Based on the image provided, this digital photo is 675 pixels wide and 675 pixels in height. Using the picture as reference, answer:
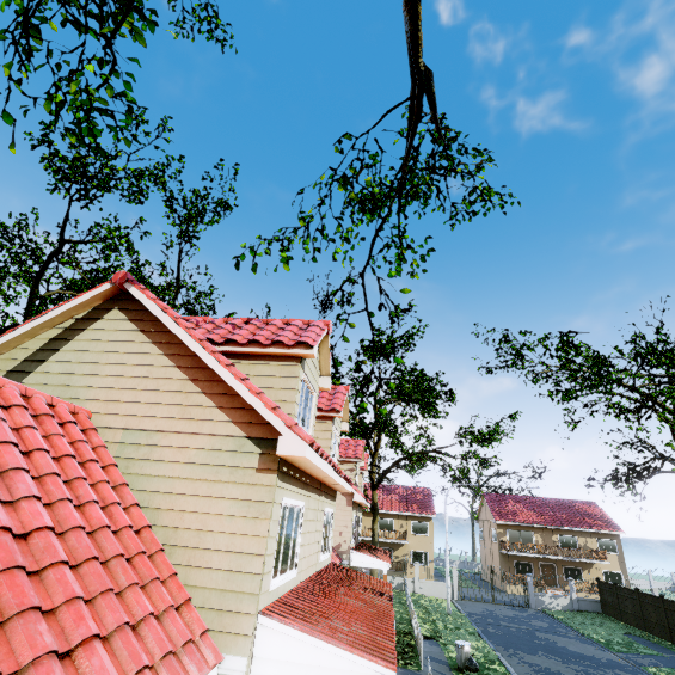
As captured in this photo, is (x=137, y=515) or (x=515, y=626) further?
(x=515, y=626)

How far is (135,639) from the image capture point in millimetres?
4267

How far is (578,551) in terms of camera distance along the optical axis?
41845mm

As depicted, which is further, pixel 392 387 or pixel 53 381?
pixel 392 387

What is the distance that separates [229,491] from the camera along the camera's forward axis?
21.0 feet

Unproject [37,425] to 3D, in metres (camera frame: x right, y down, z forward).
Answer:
(-4.43, 1.31, 5.73)

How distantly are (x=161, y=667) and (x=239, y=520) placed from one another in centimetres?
204

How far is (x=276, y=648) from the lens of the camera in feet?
17.9

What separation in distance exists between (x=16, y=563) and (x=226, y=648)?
10.7 feet

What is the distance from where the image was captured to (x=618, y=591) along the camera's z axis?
29402 mm

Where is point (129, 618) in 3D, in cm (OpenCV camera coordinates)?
(-241, 326, 451)

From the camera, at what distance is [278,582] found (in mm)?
6682

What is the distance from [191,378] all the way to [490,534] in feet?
165

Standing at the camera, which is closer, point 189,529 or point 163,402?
point 189,529

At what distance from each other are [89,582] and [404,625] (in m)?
23.5

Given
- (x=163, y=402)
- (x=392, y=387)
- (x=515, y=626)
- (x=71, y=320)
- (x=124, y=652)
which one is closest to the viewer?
(x=124, y=652)

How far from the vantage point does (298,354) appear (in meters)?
7.75

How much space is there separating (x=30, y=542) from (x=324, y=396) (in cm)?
926

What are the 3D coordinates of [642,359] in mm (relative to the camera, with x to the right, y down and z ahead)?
(30492, 2162, 37839)

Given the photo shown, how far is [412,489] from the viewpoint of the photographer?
50.5 metres

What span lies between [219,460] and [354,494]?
15.2 metres

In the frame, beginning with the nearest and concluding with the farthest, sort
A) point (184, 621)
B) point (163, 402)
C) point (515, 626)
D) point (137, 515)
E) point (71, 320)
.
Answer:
1. point (184, 621)
2. point (137, 515)
3. point (163, 402)
4. point (71, 320)
5. point (515, 626)

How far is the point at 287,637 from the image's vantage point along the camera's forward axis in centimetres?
550
